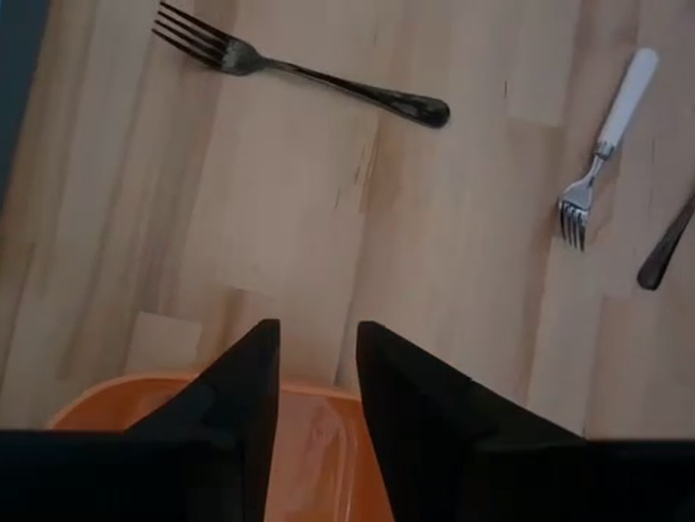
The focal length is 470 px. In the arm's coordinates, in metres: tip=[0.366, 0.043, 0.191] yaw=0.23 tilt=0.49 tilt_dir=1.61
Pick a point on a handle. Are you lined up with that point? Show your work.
Handle: at (643, 67)
Spot straight below the gripper: (271, 334)
Gap right in the picture ≈ 0.279 m
Gap up in the picture ≈ 0.196 m
Picture right, in the arm's axes = (cos(yaw), sin(yaw)) = (cos(0.23), sin(0.23)) = (0.974, 0.228)
Picture up, in the arm's axes = (-sin(yaw), cos(yaw)) = (-0.228, 0.974)
Move = gap right · picture right + gap up · picture up = 0.279 · (0.974, 0.228) + 0.196 · (-0.228, 0.974) = (0.227, 0.255) m
Goal = tip + move = (0.366, 0.043) + (0.227, 0.255) = (0.593, 0.298) m
Length of the move = √(0.227² + 0.255²) = 0.341 m
Lined up (within 0.02 m)? 0.341 ≥ 0.02, so no
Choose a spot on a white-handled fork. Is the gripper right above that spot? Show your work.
White-handled fork: at (575, 203)
Spot straight below the gripper: (271, 334)
Gap right in the picture ≈ 0.221 m
Gap up in the picture ≈ 0.092 m
Picture right, in the arm's axes = (cos(yaw), sin(yaw)) = (cos(0.23), sin(0.23)) = (0.974, 0.228)
Picture up, in the arm's axes = (-sin(yaw), cos(yaw)) = (-0.228, 0.974)
Move = gap right · picture right + gap up · picture up = 0.221 · (0.974, 0.228) + 0.092 · (-0.228, 0.974) = (0.194, 0.140) m
Goal = tip + move = (0.366, 0.043) + (0.194, 0.140) = (0.560, 0.183) m
Length of the move = √(0.194² + 0.140²) = 0.239 m
Lined up (within 0.02 m)? 0.239 ≥ 0.02, so no
